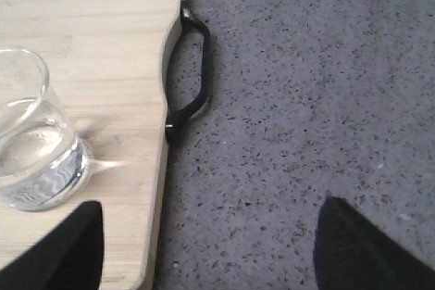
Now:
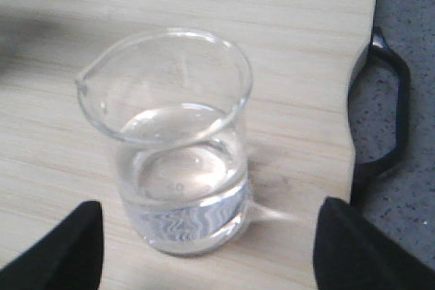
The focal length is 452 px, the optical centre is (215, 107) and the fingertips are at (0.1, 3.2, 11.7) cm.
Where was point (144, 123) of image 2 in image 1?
out of view
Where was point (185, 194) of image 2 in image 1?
[33, 165]
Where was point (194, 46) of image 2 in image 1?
[2, 59]
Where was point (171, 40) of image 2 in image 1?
out of view
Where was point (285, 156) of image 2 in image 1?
[116, 120]
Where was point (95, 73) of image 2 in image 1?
out of view
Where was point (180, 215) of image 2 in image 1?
[32, 182]
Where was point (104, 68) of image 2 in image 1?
out of view
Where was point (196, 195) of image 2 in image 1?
[41, 163]
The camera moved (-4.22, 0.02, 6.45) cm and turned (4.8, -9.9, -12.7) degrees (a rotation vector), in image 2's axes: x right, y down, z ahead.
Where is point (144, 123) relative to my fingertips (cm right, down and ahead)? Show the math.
In image 1: out of view, so can't triangulate
Depth by eye ≈ 14.6 cm
Right of the camera = (x - centre x) * depth / focal length = (144 - 215) * 14.6 / 452 = -2.3 cm
Down from the camera = (y - centre y) * depth / focal length = (123 - 107) * 14.6 / 452 = 0.5 cm
From the fingertips = (right, down, depth) - fingertips = (-2.3, 0.5, 14.6) - (0.1, 3.2, 11.7) = (-2.4, -2.7, 2.9) cm
Between the fingers? no
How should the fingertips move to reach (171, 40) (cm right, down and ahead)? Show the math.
In image 1: out of view, so can't triangulate
Depth by eye ≈ 14.6 cm
Right of the camera = (x - centre x) * depth / focal length = (171 - 215) * 14.6 / 452 = -1.4 cm
Down from the camera = (y - centre y) * depth / focal length = (40 - 107) * 14.6 / 452 = -2.2 cm
From the fingertips = (right, down, depth) - fingertips = (-1.4, -2.2, 14.6) - (0.1, 3.2, 11.7) = (-1.5, -5.4, 2.9) cm
Between the fingers? no
